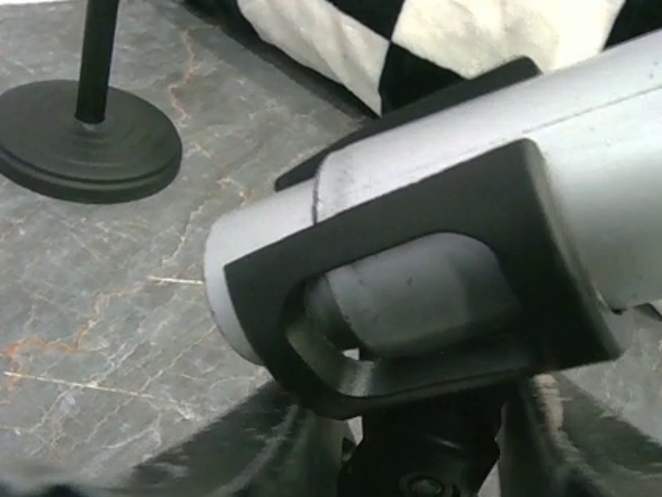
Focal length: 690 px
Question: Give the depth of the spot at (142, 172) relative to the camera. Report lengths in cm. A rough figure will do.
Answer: 43cm

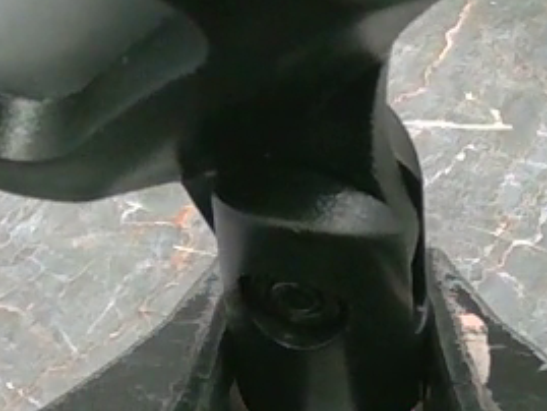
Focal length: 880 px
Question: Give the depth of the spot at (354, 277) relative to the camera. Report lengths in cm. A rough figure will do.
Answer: 10cm

